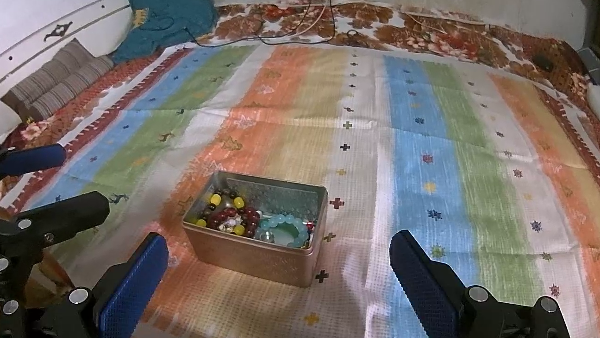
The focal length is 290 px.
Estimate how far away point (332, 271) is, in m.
0.294
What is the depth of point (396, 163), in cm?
42.1
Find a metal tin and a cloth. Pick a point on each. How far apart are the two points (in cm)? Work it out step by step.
Metal tin: at (252, 257), depth ≈ 27.5 cm
Cloth: at (174, 3), depth ≈ 101.4 cm
Gap across the image ≈ 86.6 cm
Depth gap = 101.4 − 27.5 = 73.9 cm
Total distance = √(gap across the image² + depth gap²) = √(86.6² + 73.9²) = 113.8 cm
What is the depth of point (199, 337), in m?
0.229
